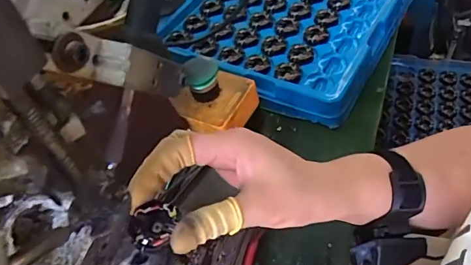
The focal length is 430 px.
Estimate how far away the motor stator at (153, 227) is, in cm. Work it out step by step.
Endpoints: (128, 222), (177, 221)
Actual size ≈ 2.9 cm
Size in the image = √((177 - 128)² + (222 - 221)²) = 49 px
Depth = focal length · actual size / size in the image = 430 · 2.9 / 49 = 25.4 cm
